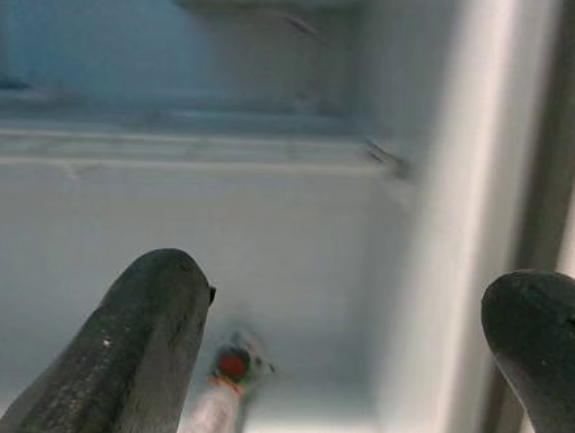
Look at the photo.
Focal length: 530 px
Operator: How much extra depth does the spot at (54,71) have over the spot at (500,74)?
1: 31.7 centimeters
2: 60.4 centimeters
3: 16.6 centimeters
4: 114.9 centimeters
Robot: 1: 31.7 centimeters
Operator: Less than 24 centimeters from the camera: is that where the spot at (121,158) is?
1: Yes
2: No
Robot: 2: No
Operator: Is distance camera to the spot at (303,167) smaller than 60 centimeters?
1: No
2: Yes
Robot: 2: Yes
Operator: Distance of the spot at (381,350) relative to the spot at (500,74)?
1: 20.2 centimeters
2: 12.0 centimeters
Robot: 1: 20.2 centimeters
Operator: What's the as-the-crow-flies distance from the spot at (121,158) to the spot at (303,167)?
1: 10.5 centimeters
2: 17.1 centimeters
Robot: 1: 10.5 centimeters
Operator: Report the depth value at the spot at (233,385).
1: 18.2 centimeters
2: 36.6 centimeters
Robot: 2: 36.6 centimeters
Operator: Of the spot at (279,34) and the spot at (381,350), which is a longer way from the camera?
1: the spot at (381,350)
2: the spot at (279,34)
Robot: 2: the spot at (279,34)
